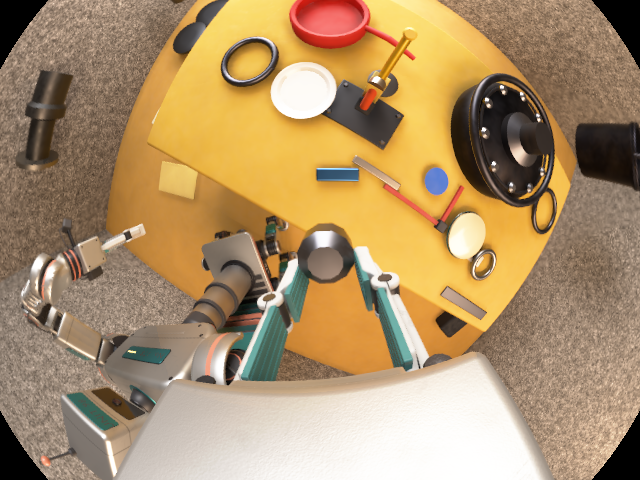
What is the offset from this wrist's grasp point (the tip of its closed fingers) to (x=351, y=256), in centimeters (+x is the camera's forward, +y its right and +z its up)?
(-1.0, 1.5, 1.6)

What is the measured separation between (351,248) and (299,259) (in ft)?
0.130

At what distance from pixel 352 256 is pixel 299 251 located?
0.129 feet

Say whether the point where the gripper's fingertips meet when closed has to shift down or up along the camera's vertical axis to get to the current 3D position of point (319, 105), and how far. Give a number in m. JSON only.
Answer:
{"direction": "up", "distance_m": 0.432}

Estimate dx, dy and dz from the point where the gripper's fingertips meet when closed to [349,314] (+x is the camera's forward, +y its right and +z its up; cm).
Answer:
(157.8, 23.9, -59.6)

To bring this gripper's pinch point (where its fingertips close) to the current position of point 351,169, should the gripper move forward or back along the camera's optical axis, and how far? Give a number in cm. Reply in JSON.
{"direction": "forward", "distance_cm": 45.4}

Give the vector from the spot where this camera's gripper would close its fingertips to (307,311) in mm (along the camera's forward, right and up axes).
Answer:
(1583, -112, -568)

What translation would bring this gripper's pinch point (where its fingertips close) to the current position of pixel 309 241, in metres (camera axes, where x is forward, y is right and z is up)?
(-0.013, -0.015, 0.027)

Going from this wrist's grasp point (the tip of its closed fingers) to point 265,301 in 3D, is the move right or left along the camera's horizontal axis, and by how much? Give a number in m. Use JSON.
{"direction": "left", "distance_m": 0.041}

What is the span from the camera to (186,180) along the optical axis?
1.428m

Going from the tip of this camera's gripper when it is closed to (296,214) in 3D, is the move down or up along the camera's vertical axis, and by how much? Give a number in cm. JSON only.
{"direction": "up", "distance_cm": 10.9}

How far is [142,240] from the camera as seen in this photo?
1629mm

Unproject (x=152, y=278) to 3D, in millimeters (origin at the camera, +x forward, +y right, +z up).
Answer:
(1635, -1597, -367)

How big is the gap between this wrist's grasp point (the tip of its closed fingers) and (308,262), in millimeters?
25

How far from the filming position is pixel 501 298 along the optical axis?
2.518ft

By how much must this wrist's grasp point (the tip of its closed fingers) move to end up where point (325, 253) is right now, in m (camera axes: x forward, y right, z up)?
(-0.018, -0.004, 0.019)

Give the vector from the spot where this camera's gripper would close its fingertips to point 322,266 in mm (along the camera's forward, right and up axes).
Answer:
(-14, -6, 9)

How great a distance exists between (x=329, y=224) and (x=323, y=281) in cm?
4.6

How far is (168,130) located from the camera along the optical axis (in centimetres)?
60.3

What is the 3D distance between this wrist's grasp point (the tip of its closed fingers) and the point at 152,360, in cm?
52.9
